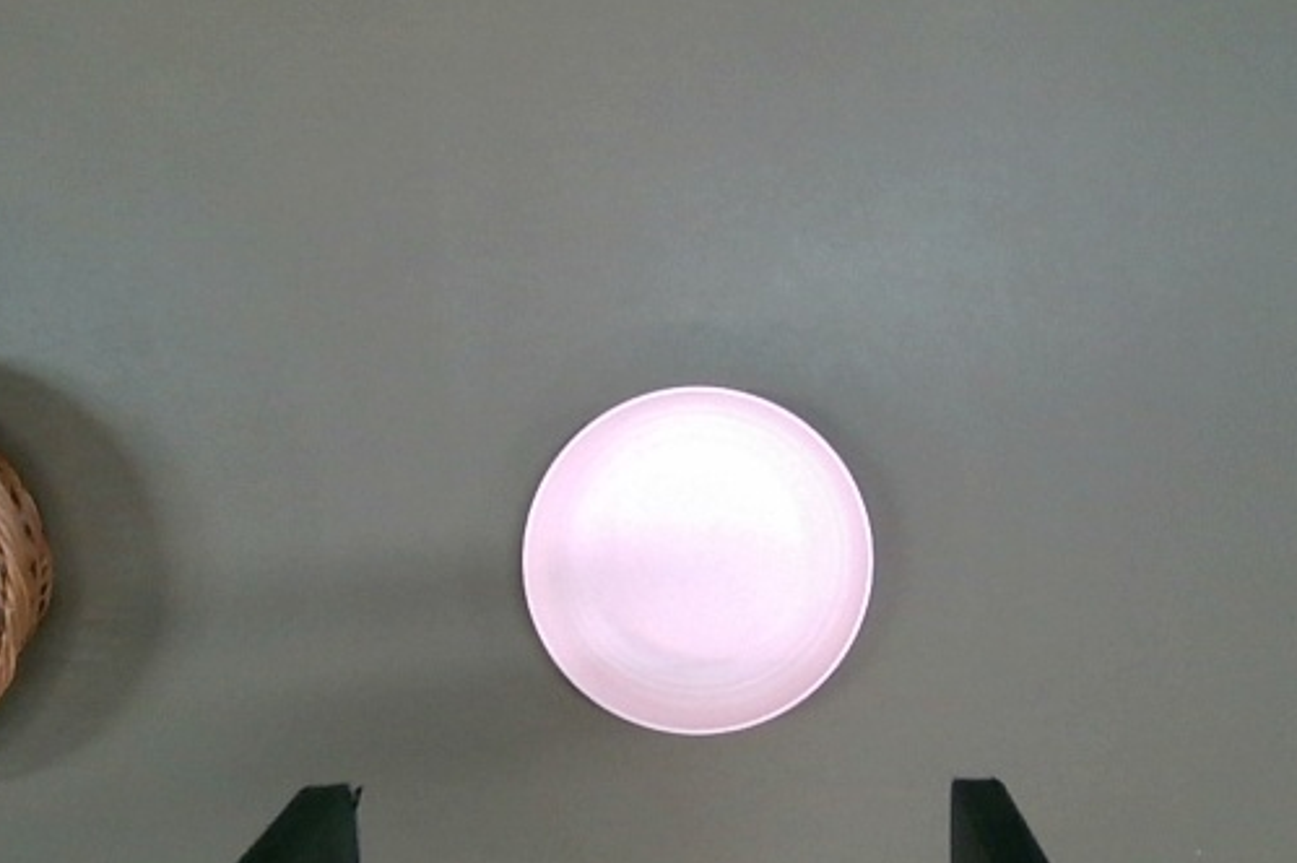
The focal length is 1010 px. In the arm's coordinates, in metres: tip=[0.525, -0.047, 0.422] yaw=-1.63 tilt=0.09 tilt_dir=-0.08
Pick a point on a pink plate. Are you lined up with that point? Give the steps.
Pink plate: pixel (697, 562)
Going straight down, the gripper lands at: (694, 518)
Error right in the picture ≈ 0.001 m
Error up in the picture ≈ -0.025 m
Picture right, in the arm's axes = (cos(yaw), sin(yaw)) = (cos(-1.63), sin(-1.63)) = (-0.059, -0.998)
Picture up, in the arm's axes = (-sin(yaw), cos(yaw)) = (0.998, -0.059)
Move = error right × picture right + error up × picture up = 0.001 × (-0.059, -0.998) + (-0.025) × (0.998, -0.059) = (-0.025, 0.000) m
Goal = tip + move = (0.525, -0.047) + (-0.025, 0.000) = (0.500, -0.047) m
Distance to move = √((-0.025)² + 0.000²) = 0.025 m
Lined up (within 0.02 m)? 0.025 ≥ 0.02, so no
